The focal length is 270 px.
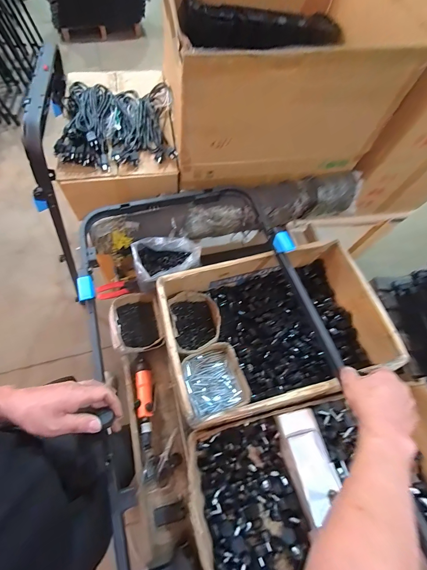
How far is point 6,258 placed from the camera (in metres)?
1.538

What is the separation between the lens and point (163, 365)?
0.840m

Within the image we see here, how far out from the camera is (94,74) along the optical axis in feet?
2.924

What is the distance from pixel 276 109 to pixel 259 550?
96.3 cm

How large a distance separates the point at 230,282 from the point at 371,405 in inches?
18.53

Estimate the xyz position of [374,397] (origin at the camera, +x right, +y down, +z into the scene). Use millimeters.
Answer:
(233, 163, 441)

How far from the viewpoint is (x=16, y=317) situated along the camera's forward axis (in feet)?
4.812

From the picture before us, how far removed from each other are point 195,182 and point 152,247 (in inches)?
9.42

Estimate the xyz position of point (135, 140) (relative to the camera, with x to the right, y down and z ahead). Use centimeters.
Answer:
(-24.2, -44.4, 78.4)

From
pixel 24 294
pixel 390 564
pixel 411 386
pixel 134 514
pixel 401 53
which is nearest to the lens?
pixel 390 564

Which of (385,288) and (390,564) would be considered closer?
(390,564)

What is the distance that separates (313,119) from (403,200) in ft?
1.858

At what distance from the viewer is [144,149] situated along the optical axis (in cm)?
77.9

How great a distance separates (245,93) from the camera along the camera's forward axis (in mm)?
579

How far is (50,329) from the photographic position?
1.437 meters

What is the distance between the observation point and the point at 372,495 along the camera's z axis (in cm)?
33.6

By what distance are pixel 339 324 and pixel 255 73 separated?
66.3cm

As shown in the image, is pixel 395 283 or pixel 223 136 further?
pixel 395 283

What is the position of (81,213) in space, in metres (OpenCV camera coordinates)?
(-0.405, -0.222, 0.776)

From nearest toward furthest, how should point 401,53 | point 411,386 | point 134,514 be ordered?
point 401,53 → point 411,386 → point 134,514

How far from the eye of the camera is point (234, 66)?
523mm

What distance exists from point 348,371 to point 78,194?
776 millimetres

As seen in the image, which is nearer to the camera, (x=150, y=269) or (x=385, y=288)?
(x=150, y=269)
